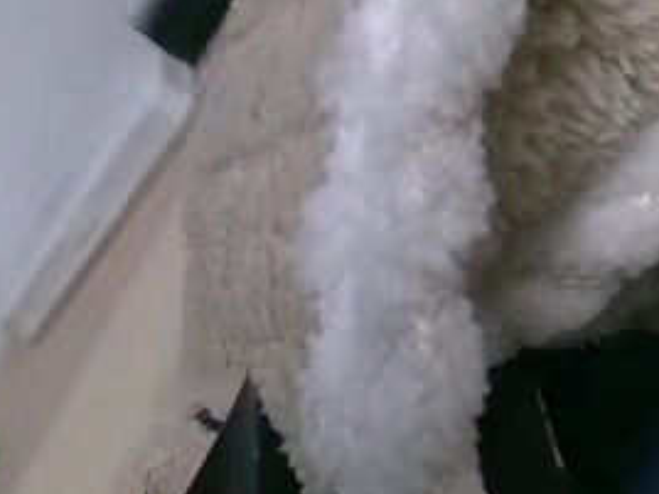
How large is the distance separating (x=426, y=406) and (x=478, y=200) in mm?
13

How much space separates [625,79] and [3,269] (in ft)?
2.077

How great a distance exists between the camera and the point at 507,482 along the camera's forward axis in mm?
66

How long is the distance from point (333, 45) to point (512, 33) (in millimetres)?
12

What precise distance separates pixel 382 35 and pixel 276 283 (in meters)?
0.019

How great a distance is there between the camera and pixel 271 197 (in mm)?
72

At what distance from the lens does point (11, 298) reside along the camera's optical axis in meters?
0.633

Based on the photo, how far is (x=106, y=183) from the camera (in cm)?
55.2

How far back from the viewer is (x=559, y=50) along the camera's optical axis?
7.6 centimetres

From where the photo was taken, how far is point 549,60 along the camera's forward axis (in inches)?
2.99

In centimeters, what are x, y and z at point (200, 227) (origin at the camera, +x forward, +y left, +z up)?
(8.7, 1.2, 0.2)

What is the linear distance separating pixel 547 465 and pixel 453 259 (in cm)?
1.8

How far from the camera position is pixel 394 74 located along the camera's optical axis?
61mm

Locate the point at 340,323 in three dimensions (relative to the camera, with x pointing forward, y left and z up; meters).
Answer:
(0.060, -0.001, -0.005)

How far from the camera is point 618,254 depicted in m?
0.073

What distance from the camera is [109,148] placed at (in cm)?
57.6

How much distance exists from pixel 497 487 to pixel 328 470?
1.3 centimetres

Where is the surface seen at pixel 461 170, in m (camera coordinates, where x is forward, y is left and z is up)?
(0.060, -0.008, 0.005)
